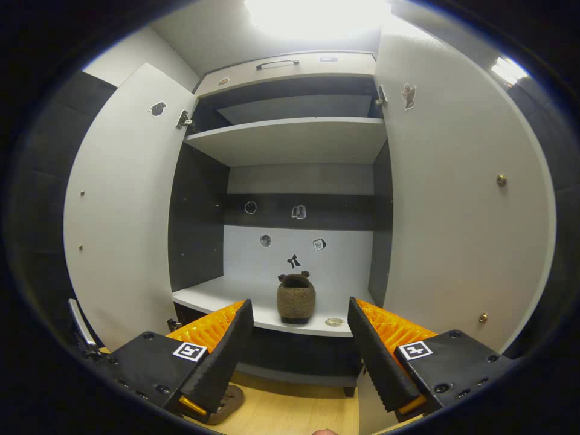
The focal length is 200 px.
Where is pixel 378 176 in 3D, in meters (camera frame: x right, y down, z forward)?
(0.250, -0.133, 0.498)

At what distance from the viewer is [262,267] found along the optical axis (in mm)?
630

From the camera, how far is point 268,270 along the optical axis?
0.62 m

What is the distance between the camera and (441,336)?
57 millimetres

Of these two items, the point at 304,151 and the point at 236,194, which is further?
the point at 236,194

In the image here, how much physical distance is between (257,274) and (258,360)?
330 mm

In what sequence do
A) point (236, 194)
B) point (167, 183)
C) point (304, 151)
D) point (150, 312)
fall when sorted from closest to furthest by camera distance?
point (150, 312)
point (167, 183)
point (304, 151)
point (236, 194)

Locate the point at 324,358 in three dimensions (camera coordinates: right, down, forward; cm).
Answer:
(8.7, 43.7, 38.9)

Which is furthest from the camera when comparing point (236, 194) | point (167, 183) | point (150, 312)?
point (236, 194)

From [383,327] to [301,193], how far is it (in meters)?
0.56

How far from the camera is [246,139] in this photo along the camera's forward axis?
0.46 m

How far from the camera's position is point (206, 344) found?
0.07 m

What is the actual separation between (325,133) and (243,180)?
381mm

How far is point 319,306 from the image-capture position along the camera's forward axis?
416 millimetres

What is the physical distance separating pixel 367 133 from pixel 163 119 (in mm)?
483

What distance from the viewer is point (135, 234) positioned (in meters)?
0.30

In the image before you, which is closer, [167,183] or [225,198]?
[167,183]

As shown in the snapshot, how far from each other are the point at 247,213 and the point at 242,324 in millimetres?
568

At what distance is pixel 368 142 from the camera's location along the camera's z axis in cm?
41.9

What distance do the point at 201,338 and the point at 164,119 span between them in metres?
0.50

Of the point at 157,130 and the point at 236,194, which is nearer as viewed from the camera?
the point at 157,130

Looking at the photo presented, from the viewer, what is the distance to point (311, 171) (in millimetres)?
625

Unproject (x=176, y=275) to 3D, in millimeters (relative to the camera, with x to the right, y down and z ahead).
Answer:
(-303, 169, 426)
